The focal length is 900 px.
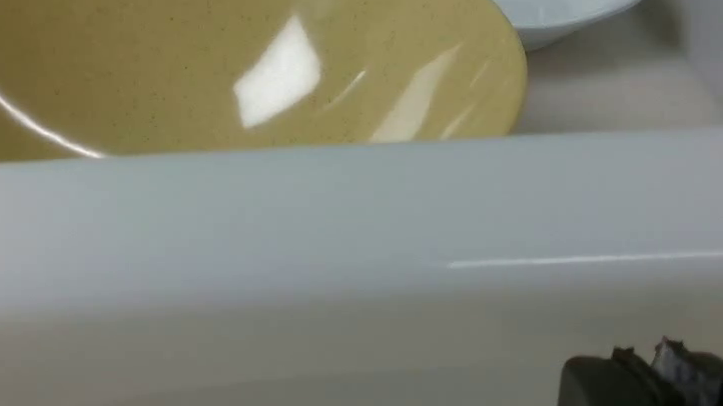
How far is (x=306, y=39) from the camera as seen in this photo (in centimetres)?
35.0

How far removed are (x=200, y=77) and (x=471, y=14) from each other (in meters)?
0.109

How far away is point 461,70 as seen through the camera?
30.1 centimetres

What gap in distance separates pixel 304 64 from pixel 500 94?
0.329ft

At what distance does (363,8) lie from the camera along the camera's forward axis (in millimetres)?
343

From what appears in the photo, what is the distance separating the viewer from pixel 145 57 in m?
0.349

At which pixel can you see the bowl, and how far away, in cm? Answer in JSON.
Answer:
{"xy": [134, 43], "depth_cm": 34.9}

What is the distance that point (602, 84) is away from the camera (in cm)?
42.9

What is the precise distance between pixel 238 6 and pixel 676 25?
0.227 m

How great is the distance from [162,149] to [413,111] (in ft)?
0.321

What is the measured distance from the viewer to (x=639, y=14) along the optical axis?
484 millimetres

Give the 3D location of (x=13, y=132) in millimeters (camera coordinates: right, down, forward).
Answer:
(-124, -25, 314)

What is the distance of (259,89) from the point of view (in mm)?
351

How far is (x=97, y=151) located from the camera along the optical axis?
33.0 centimetres

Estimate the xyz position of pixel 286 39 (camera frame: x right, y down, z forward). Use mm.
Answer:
(-29, -64, 352)

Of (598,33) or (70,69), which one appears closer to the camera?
(70,69)
